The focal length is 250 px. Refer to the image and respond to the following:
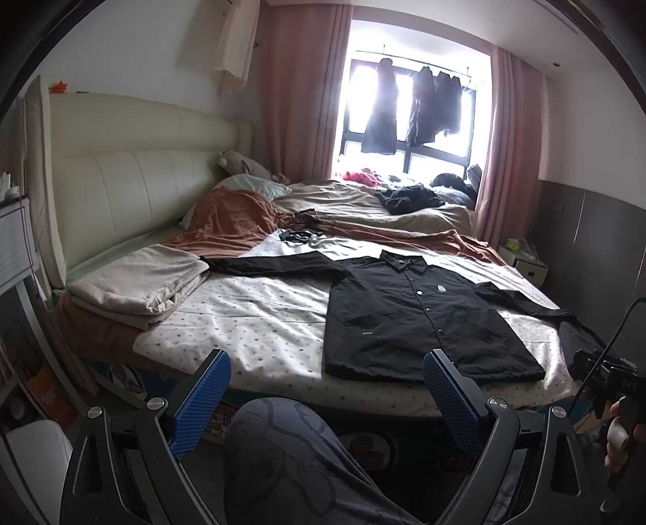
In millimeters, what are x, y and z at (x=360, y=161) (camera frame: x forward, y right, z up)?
(2442, 386, 1283)

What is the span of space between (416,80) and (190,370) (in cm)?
272.2

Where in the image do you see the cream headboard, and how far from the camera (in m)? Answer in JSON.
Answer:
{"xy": [121, 190], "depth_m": 0.654}

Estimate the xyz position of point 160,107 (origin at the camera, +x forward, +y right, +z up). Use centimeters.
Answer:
(77.0, -78.9, 83.0)

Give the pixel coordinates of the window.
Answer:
[407,105]

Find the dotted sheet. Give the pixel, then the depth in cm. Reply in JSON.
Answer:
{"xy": [263, 314], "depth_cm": 49.0}

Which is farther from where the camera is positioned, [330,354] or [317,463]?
[330,354]

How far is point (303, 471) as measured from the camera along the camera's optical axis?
16.8 cm

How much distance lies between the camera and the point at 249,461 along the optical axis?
6.94 inches

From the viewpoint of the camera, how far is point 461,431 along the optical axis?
0.069 m

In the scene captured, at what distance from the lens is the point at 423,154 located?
2425 millimetres

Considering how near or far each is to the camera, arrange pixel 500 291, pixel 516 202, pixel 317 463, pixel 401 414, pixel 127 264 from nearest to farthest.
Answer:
1. pixel 317 463
2. pixel 401 414
3. pixel 127 264
4. pixel 500 291
5. pixel 516 202

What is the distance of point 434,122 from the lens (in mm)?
1768

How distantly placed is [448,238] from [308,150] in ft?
3.951

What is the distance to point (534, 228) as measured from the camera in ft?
5.365

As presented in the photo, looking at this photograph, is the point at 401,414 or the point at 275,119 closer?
the point at 401,414

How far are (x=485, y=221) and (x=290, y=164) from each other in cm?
162.5

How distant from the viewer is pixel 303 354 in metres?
0.403

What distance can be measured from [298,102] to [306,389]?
1933 millimetres

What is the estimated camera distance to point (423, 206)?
58.39 inches
